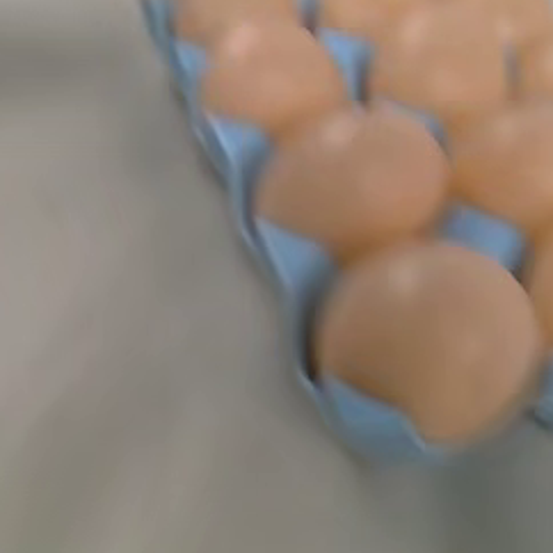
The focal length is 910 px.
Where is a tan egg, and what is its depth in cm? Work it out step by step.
Position in the image: (357, 181)
Edges: (260, 217), (443, 150)
Size in pixels = √((443 − 260)² + (217 − 150)²) = 195 px
True size ≈ 4.6 cm
Distance = focal length × true size ÷ size in pixels = 910 × 4.6 ÷ 195 = 21.5 cm
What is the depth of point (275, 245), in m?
0.198
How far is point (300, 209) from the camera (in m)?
0.205
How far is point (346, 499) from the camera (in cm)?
18.1
